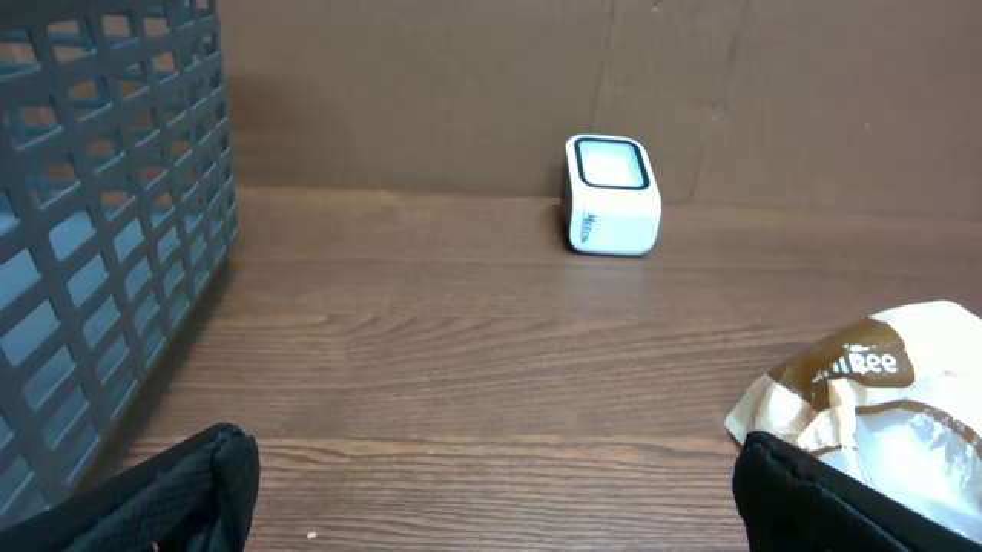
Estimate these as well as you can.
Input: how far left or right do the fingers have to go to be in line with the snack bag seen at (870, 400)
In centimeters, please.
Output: 20.2 centimetres right
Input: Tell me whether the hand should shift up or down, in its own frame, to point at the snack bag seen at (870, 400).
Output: down
